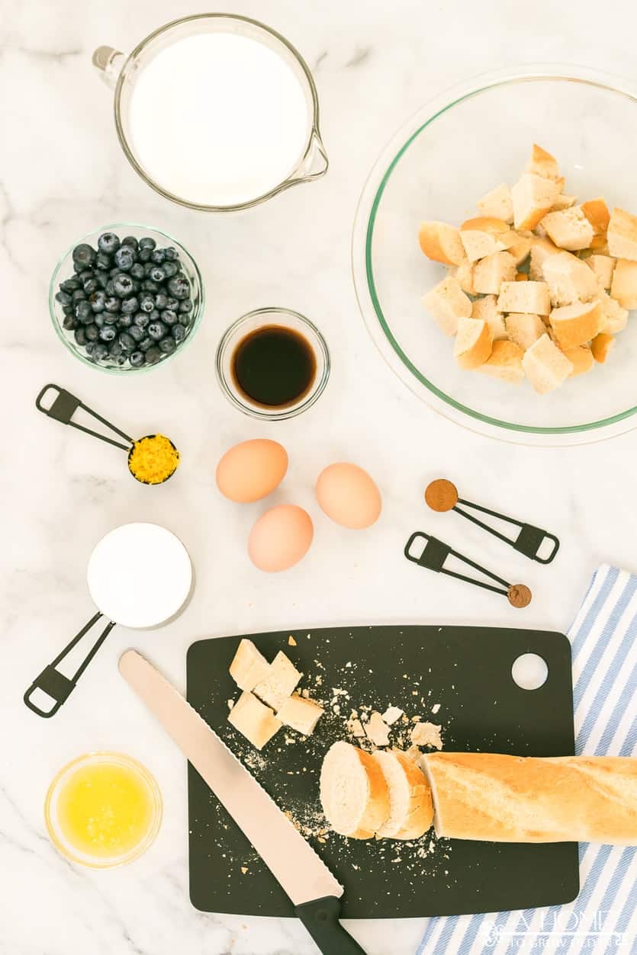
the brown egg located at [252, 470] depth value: 36 inches
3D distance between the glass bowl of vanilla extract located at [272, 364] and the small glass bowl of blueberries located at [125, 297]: 5 inches
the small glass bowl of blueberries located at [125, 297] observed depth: 35 inches
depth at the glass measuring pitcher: 34 inches
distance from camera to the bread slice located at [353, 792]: 36 inches
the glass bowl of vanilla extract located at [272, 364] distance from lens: 38 inches
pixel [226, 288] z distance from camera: 38 inches
